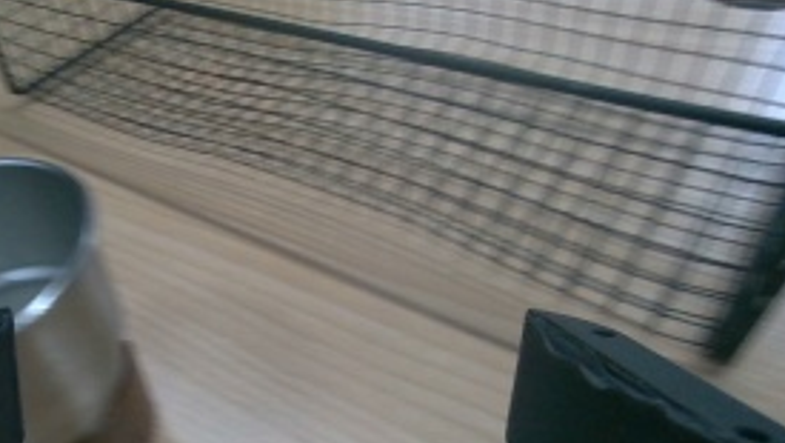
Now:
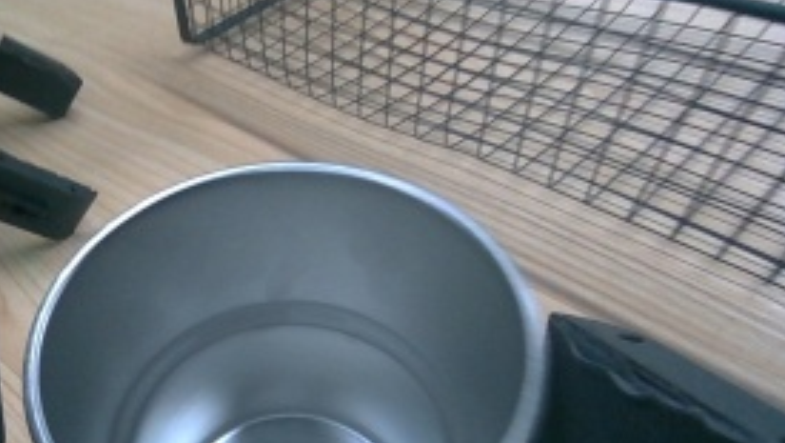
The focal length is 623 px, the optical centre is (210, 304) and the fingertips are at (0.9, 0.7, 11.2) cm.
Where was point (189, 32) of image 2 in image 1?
[14, 86]
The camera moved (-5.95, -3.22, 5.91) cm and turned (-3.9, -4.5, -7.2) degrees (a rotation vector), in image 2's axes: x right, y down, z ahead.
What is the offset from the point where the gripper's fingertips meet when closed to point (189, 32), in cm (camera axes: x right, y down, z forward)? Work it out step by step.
Same point in image 1: (14, 86)
Lens distortion: small
Corrected for the turn = (14, 86) rotated by (3.9, 4.5, 7.2) degrees = (93, 22)
Disparity in x = 93 - 189 = -96 px
Pixels from centre = 93 - 210 = -117 px
Depth = (focal length * move right - pixels from centre * move ahead) / disparity = (623 * (-5.95) - (-117) * 5.91) / (-96) = (-3706.85 - (-691.47)) / (-96) = -3015.38 / (-96) = 31.4 cm
Right of the camera = (x - centre x) * depth / focal length = (189 - 210) * 31.4 / 623 = -1.1 cm
Down from the camera = (y - centre y) * depth / focal length = (32 - 304) * 31.4 / 623 = -13.7 cm
From the fingertips = (right, down, depth) - fingertips = (-1.1, -13.7, 31.4) - (0.9, 0.7, 11.2) = (-2.0, -14.4, 20.2) cm
Would closing now pinch that exact spot? no
